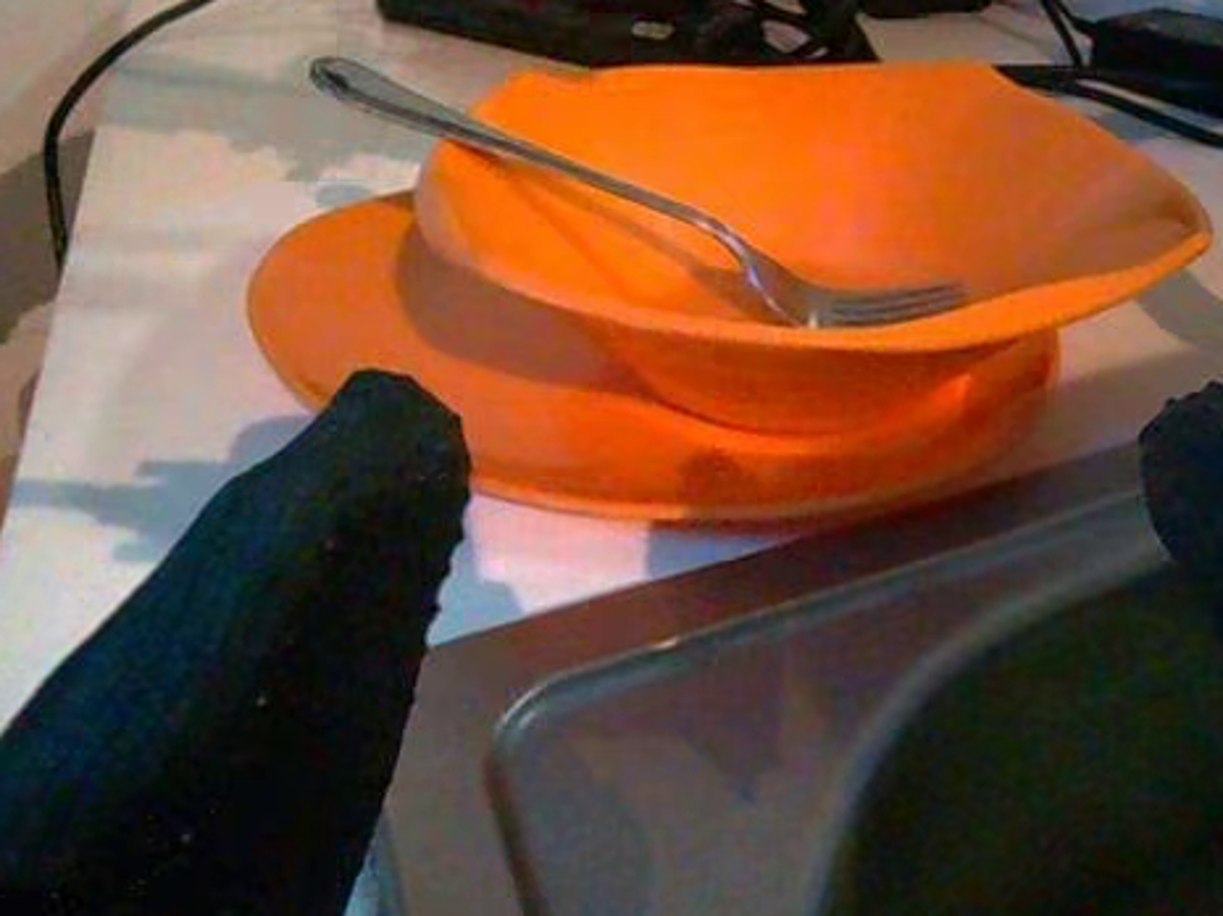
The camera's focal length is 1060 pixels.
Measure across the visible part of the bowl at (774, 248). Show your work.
Physical size ≈ 15.8 cm
Edge pixels: (438, 252), (1208, 243)
Apparent size = √((1208 - 438)² + (252 - 243)²) = 770 px
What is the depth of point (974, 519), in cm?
24.1
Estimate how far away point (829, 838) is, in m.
0.176
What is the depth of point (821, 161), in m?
0.339
